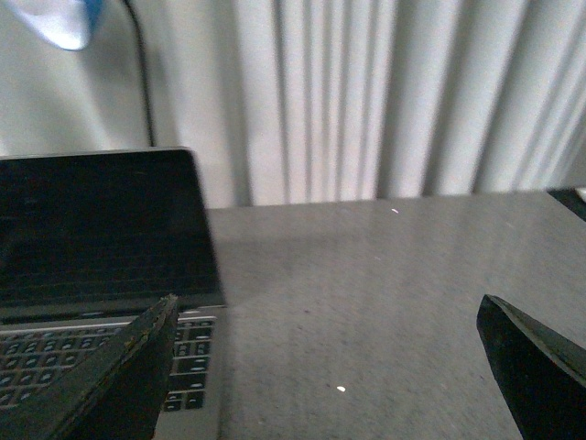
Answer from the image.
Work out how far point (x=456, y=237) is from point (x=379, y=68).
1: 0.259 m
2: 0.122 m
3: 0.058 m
1
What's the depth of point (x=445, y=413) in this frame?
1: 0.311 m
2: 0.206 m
1
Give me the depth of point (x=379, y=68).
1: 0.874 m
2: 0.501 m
2
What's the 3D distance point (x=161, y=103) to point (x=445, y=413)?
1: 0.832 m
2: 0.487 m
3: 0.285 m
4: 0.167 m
2
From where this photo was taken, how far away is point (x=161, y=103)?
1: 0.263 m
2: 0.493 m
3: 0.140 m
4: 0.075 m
2
